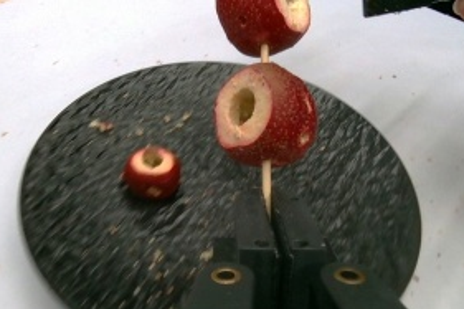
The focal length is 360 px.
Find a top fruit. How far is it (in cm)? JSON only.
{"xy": [260, 22], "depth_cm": 9.6}
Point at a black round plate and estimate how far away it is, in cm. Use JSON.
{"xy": [121, 248], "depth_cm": 16.7}
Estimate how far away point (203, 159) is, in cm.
21.7
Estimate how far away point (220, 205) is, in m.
0.196
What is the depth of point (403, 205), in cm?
19.4
